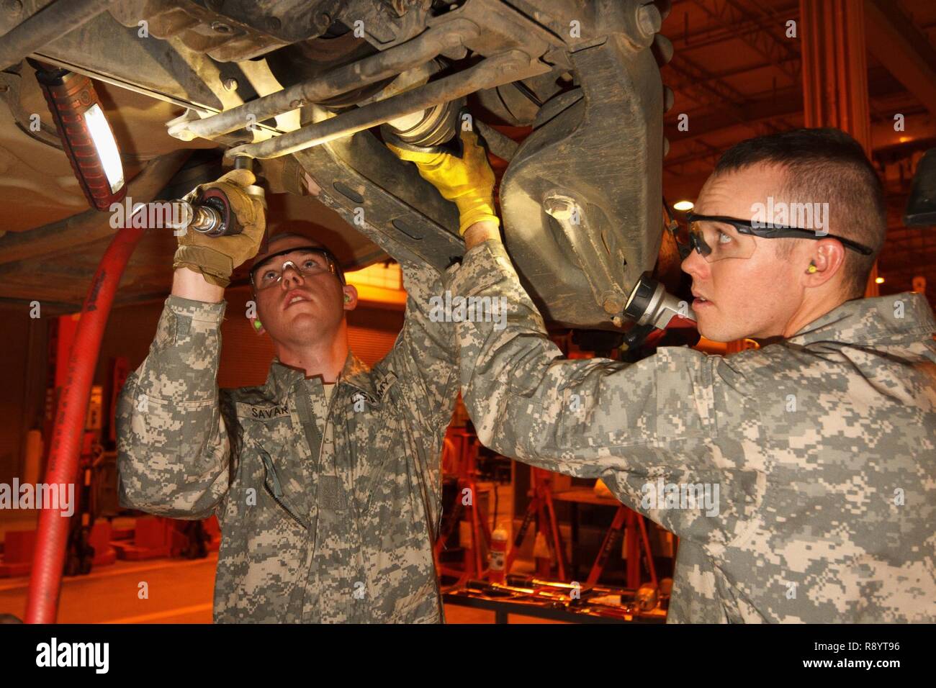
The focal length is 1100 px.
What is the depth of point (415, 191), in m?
1.959
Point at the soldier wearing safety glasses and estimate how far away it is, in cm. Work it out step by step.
Position in the image: (294, 435)
Opposite edges: (212, 184), (365, 619)
Size in the image = √((365 − 212)² + (619 − 184)²) = 461 px
Actual size ≈ 90.4 cm
Distance from the camera = focal length × actual size ÷ size in the image = 1100 × 90.4 ÷ 461 = 215.7 cm
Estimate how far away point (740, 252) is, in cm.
162.4
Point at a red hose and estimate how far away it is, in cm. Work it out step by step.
Position in the image: (74, 426)
Opposite edges: (32, 622), (127, 221)
Size in the image = √((127 − 32)² + (622 − 221)²) = 412 px
Actual size ≈ 67.6 cm
Distance from the camera = focal length × actual size ÷ size in the image = 1100 × 67.6 ÷ 412 = 180.5 cm
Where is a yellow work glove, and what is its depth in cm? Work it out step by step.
Position in the image: (224, 246)
Opposite edges: (202, 275), (253, 173)
Size in the image = √((253 − 202)² + (275 − 173)²) = 114 px
Actual size ≈ 19.6 cm
Distance from the camera = focal length × actual size ÷ size in the image = 1100 × 19.6 ÷ 114 = 189.1 cm
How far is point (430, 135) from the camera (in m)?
1.771
